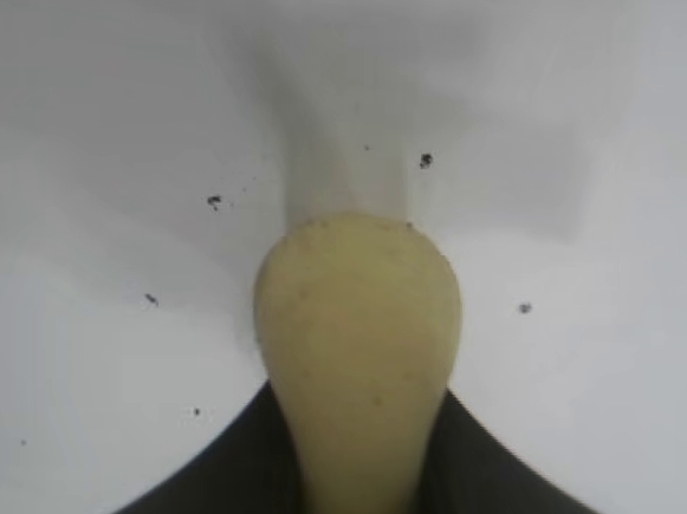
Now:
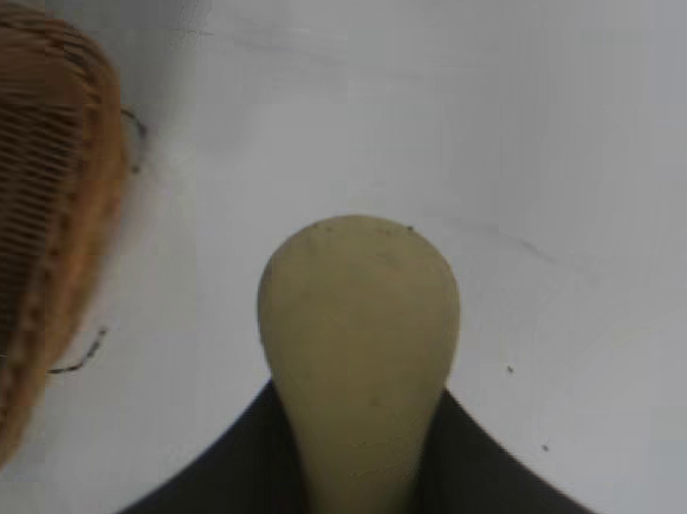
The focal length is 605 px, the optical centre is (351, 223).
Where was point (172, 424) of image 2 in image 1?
out of view
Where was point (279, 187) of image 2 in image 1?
out of view
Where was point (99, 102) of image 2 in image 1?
out of view
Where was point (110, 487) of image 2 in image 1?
out of view
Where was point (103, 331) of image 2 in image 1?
out of view
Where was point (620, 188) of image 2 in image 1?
out of view
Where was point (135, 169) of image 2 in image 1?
out of view
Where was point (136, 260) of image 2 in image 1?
out of view
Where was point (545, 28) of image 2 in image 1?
out of view
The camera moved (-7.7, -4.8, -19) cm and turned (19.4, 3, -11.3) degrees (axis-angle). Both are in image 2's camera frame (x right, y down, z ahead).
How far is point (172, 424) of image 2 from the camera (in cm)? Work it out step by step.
Match in image 1: out of view, so can't triangulate
Estimated depth ≈ 31.4 cm
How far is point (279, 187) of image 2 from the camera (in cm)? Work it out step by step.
Match in image 1: out of view, so can't triangulate
Estimated depth ≈ 32.5 cm
